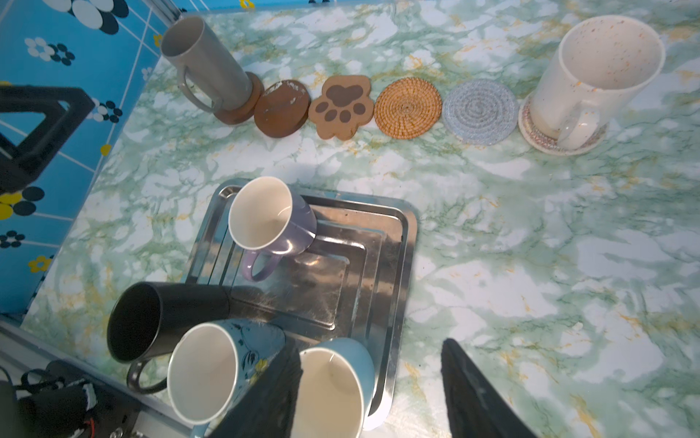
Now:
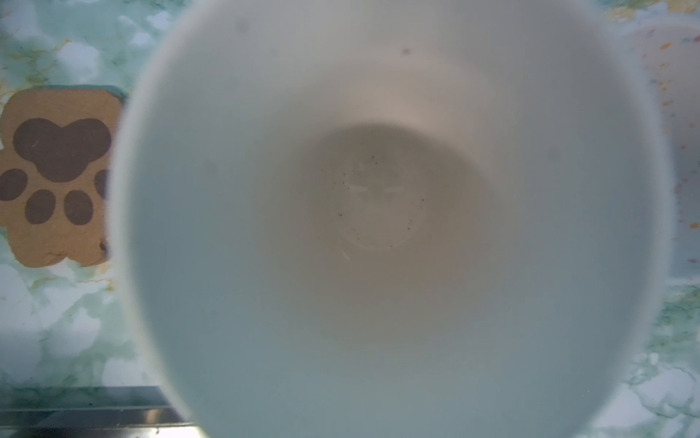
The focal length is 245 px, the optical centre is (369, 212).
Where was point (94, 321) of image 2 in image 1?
[338, 163]
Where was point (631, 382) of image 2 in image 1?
[653, 235]
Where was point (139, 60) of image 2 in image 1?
[377, 66]
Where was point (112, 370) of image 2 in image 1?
[341, 184]
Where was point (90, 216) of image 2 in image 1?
[349, 120]
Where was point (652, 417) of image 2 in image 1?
[673, 260]
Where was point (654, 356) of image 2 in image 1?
[672, 221]
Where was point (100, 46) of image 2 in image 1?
[363, 62]
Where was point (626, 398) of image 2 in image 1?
[649, 243]
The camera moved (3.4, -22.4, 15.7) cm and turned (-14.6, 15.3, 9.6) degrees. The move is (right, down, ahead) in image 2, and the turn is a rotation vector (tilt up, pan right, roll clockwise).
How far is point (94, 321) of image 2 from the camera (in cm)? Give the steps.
Match in image 1: (338, 163)
Lens distortion: small
Without the rotation = (338, 163) rotated by (14.6, -15.3, -9.6) degrees = (246, 99)
Parallax in y = 99 - 321 = -222 px
Pixels from centre = 99 - 212 = -113 px
Depth = (focal length * move down - pixels from centre * move ahead) / parallax = (245 * (-22.4) - (-113) * 15.7) / (-222) = (-5488 - (-1774.1)) / (-222) = -3713.9 / (-222) = 16.7 cm
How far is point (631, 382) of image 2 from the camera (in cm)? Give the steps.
Match in image 1: (653, 235)
Lens distortion: small, but non-square pixels can throw off triangulation
Depth ~ 18.5 cm
